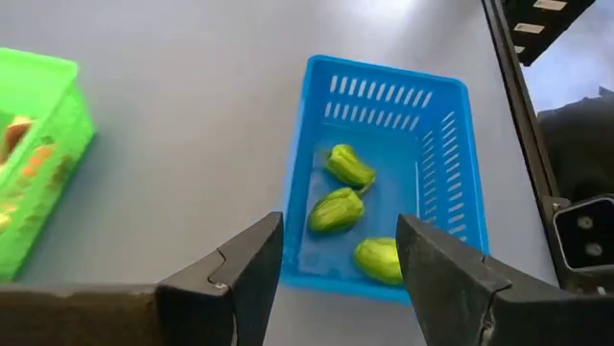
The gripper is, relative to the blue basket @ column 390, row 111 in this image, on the left.
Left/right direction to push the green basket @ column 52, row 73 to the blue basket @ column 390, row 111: right.
